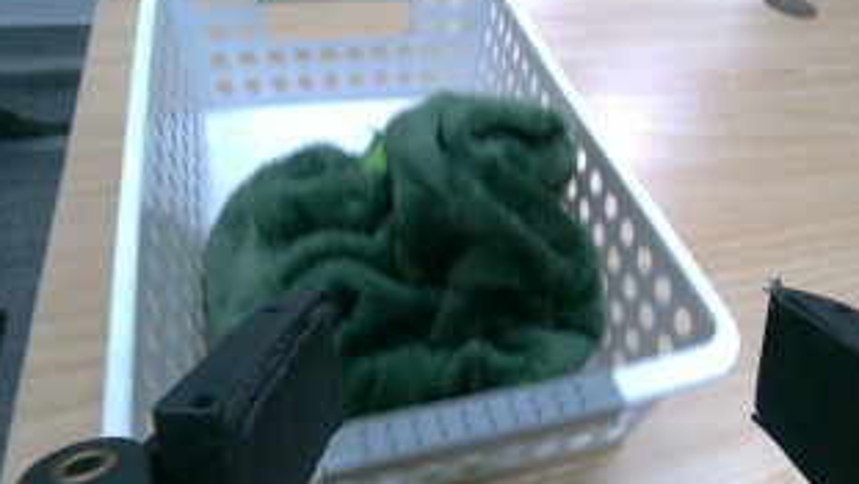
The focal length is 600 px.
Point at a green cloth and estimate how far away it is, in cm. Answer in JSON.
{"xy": [423, 228], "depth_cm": 19.7}
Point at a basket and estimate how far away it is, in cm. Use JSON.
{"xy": [244, 92], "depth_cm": 32.7}
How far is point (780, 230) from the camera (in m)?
0.330
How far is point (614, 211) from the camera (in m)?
0.231
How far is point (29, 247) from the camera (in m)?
0.993
